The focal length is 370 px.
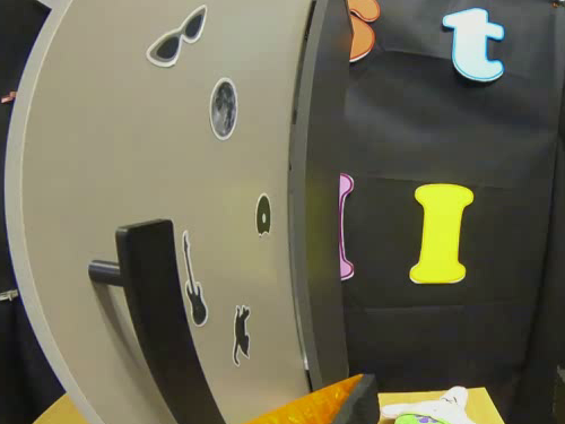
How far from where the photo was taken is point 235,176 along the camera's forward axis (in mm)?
281

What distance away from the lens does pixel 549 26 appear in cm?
82.7

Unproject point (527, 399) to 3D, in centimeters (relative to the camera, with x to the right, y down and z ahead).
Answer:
(75.9, 77.6, 89.3)

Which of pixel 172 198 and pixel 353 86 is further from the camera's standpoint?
pixel 353 86

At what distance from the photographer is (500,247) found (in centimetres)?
91.6

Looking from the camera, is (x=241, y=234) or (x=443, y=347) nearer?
(x=241, y=234)

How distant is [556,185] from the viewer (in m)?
0.87

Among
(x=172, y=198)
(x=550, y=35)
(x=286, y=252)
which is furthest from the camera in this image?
(x=550, y=35)

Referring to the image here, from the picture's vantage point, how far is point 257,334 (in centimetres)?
30.4

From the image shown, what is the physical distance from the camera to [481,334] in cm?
94.4

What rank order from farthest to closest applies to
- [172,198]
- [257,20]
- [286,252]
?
[286,252] → [257,20] → [172,198]

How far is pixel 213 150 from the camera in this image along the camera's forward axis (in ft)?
0.79

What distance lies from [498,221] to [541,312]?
38.7 centimetres

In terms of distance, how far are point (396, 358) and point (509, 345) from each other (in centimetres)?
39.7

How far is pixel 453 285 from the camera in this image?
93.4cm

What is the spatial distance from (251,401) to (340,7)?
582 millimetres

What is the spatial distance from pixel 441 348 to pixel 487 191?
568mm

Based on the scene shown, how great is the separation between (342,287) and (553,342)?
0.69 m

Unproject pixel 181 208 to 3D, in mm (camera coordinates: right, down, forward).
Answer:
(-60, -2, 205)

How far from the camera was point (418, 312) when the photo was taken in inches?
37.23

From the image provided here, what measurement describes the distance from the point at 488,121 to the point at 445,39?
0.32 metres

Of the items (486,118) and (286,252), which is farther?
(486,118)

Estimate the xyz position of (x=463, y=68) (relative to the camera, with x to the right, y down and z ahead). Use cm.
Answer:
(47.3, -47.6, 86.2)
